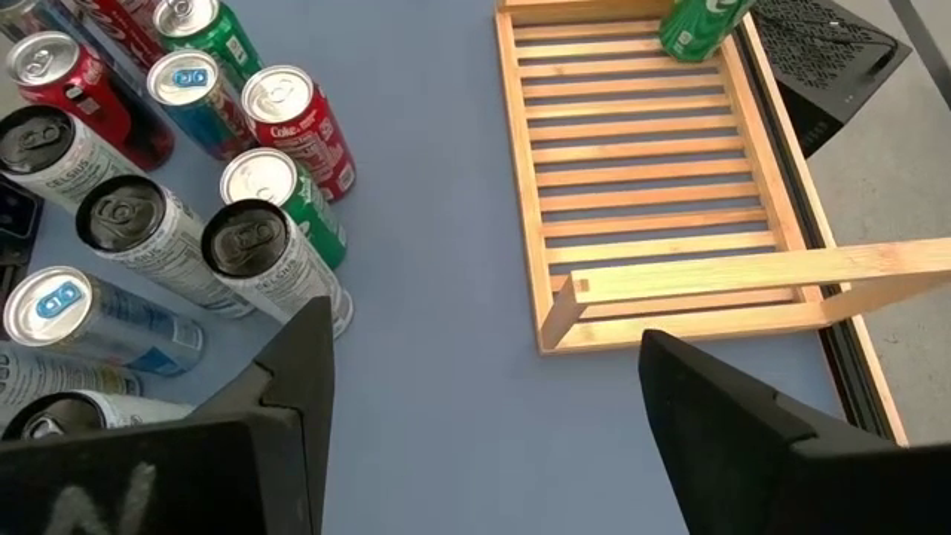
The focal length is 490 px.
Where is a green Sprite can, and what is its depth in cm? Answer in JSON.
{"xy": [262, 176], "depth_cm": 34.2}
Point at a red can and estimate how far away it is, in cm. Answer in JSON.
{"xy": [286, 104], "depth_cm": 36.3}
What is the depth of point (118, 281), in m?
0.441
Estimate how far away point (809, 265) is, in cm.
24.8
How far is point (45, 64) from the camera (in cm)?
37.2
